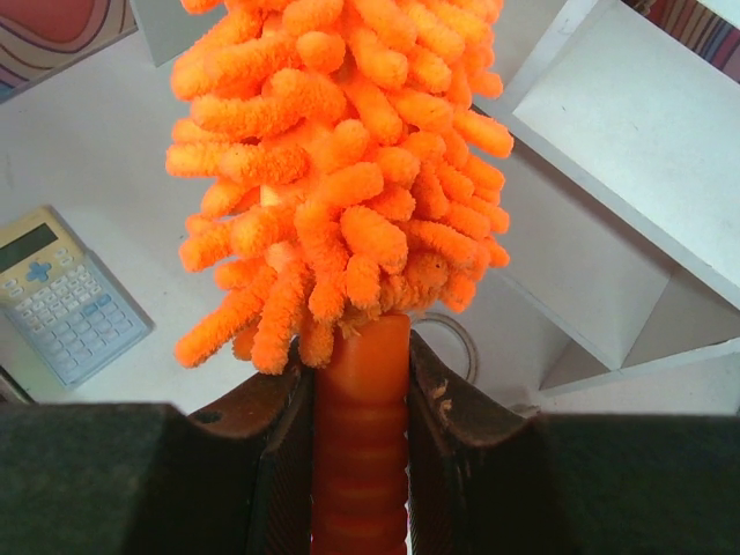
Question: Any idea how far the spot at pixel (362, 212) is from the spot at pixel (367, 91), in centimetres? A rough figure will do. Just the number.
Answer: 3

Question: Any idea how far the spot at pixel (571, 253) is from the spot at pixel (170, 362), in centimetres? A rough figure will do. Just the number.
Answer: 36

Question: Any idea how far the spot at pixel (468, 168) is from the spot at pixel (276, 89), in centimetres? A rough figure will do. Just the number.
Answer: 5

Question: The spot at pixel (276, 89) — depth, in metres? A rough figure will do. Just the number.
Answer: 0.09

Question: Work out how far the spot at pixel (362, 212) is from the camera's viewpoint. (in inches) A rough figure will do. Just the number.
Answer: 4

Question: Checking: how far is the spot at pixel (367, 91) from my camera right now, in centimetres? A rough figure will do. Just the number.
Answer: 10

